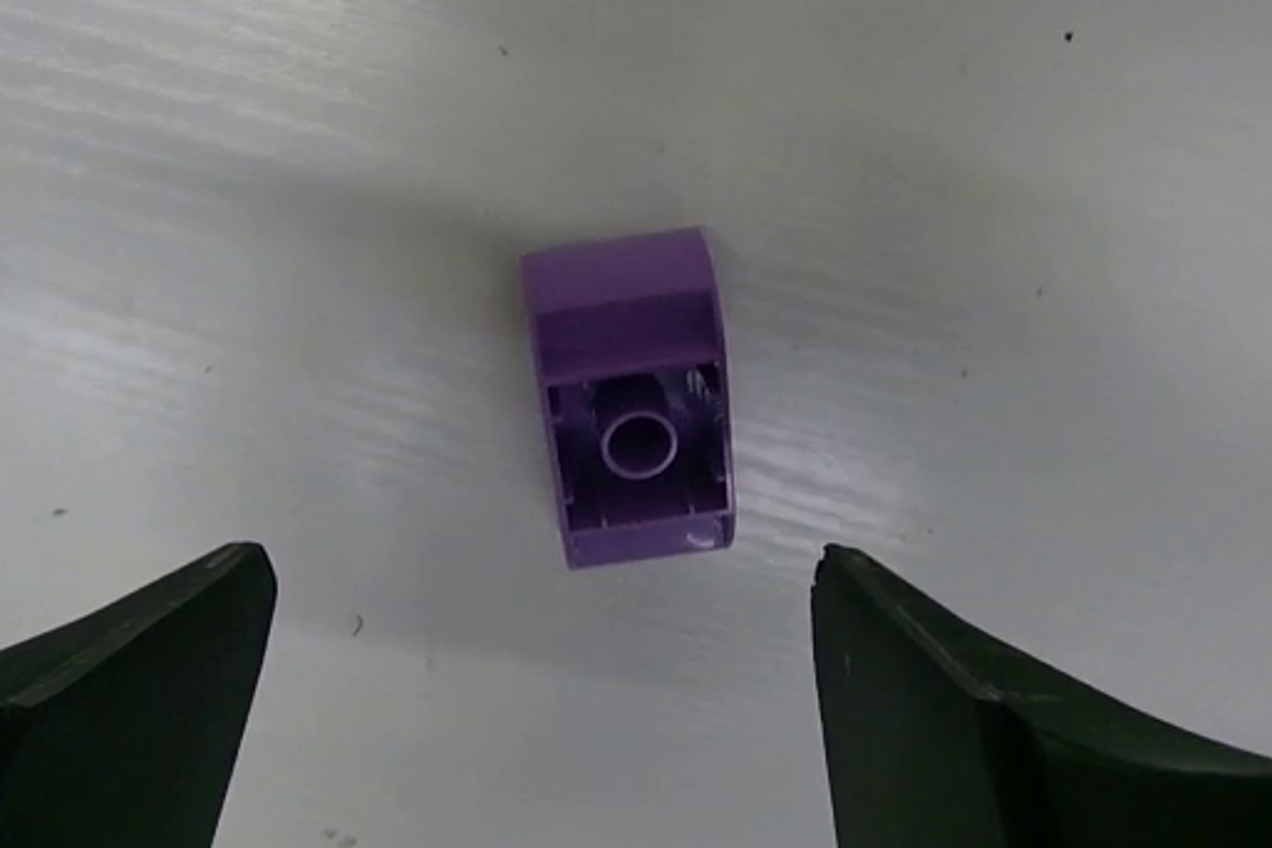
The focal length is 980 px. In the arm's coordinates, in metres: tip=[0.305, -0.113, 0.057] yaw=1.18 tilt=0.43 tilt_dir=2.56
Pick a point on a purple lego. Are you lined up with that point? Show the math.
Purple lego: at (623, 311)
Where the gripper would land: (505, 446)
Offset right in the picture ≈ 0.019 m
Offset up in the picture ≈ 0.033 m
Picture right, in the arm's axes = (cos(yaw), sin(yaw)) = (cos(1.18), sin(1.18)) = (0.381, 0.925)
Picture up, in the arm's axes = (-sin(yaw), cos(yaw)) = (-0.925, 0.381)
Move = offset right × picture right + offset up × picture up = 0.019 × (0.381, 0.925) + 0.033 × (-0.925, 0.381) = (-0.023, 0.030) m
Target = tip + move = (0.305, -0.113) + (-0.023, 0.030) = (0.282, -0.083) m
Distance to move = √((-0.023)² + 0.030²) = 0.038 m
Lined up (within 0.02 m)? 0.038 ≥ 0.02, so no
